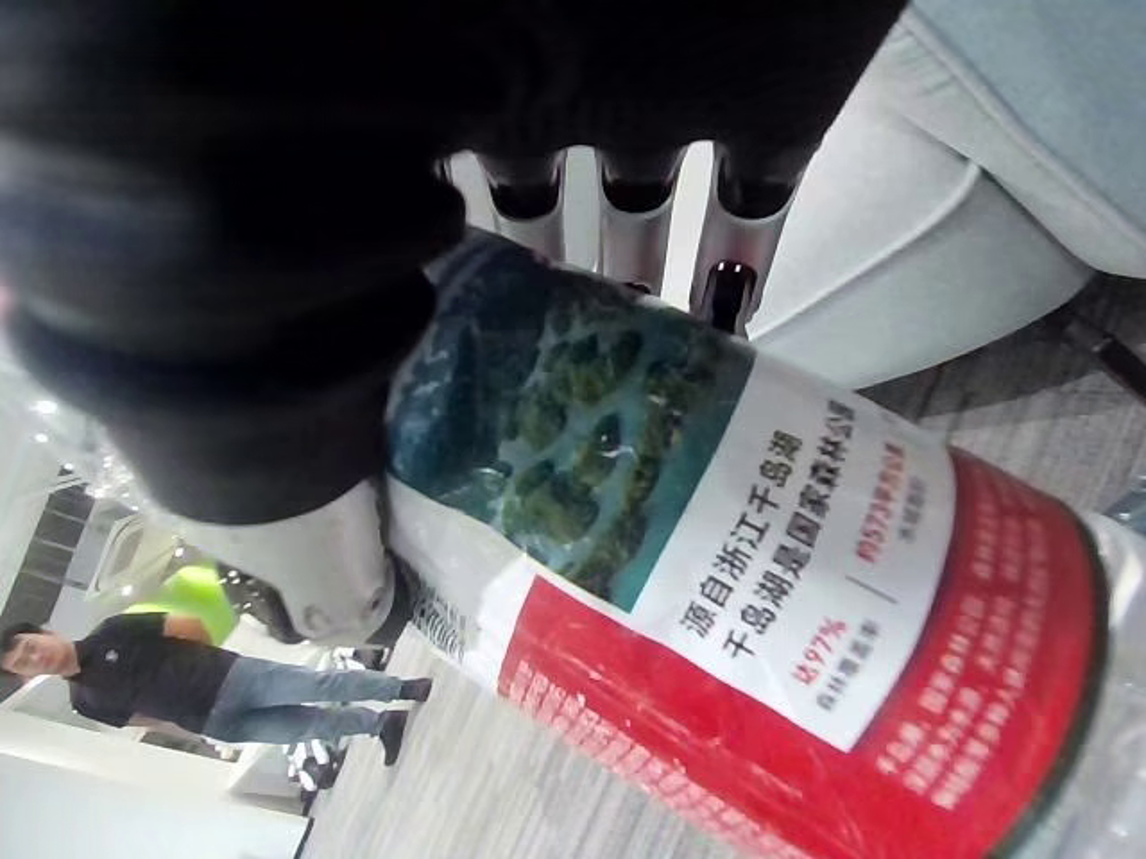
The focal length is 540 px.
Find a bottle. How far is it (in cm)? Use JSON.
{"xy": [794, 612], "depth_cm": 6.8}
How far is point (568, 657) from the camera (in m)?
0.074
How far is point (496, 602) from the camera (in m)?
0.077
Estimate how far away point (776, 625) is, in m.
0.068
